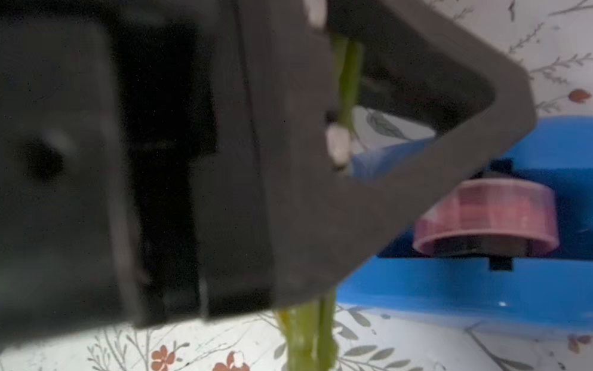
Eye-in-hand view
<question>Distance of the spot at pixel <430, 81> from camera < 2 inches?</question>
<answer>No</answer>
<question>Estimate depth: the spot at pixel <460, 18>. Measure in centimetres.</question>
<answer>18.0 centimetres</answer>
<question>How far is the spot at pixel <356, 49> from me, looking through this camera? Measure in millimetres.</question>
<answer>87 millimetres</answer>
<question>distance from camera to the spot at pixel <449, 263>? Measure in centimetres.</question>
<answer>11.2 centimetres</answer>
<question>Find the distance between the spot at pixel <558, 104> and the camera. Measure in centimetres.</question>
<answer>15.7 centimetres</answer>
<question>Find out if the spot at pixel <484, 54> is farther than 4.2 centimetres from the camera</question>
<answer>Yes</answer>
